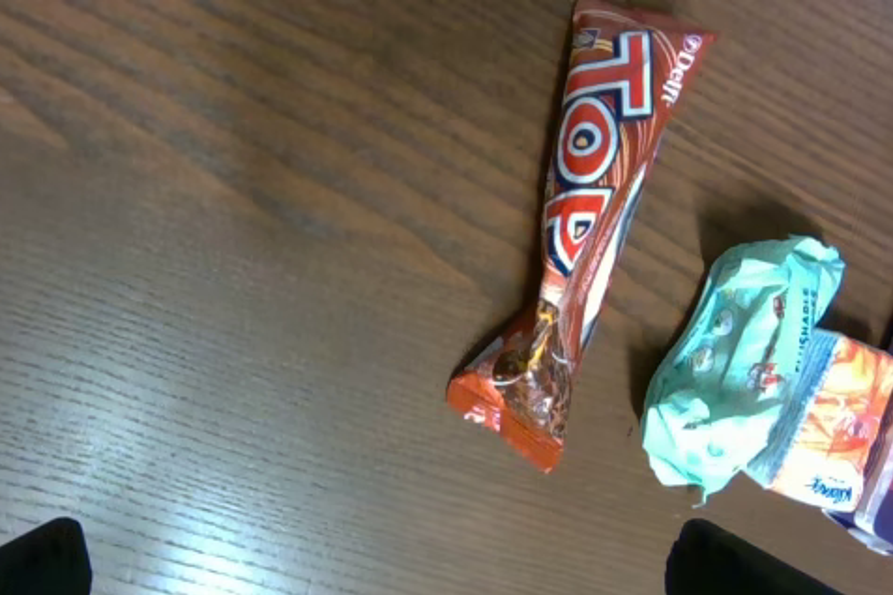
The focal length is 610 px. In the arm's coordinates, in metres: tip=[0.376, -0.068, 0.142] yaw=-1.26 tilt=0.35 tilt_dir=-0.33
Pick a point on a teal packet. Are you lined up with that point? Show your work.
Teal packet: at (723, 380)
Spot straight below the gripper: (292, 356)
Offset right in the picture ≈ 0.168 m
Offset up in the picture ≈ -0.008 m
Picture right, in the arm's axes = (cos(yaw), sin(yaw)) = (cos(-1.26), sin(-1.26)) = (0.306, -0.952)
Picture up, in the arm's axes = (-sin(yaw), cos(yaw)) = (0.952, 0.306)
Move = offset right × picture right + offset up × picture up = 0.168 × (0.306, -0.952) + (-0.008) × (0.952, 0.306) = (0.044, -0.162) m
Goal = tip + move = (0.376, -0.068) + (0.044, -0.162) = (0.420, -0.230) m
Length of the move = √(0.044² + (-0.162)²) = 0.168 m
Lined up (within 0.02 m)? 0.168 ≥ 0.02, so no
